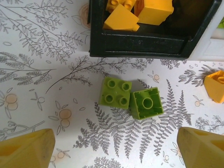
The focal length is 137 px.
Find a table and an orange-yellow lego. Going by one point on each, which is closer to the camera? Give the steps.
Table: pixel (42, 52), depth: about 15.7 cm
Orange-yellow lego: pixel (215, 86), depth: about 18.8 cm
Depths: 15.7 < 18.8
Closer: table
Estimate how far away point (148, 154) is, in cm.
16.8
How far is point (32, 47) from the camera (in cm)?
15.6
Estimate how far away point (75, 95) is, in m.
0.159
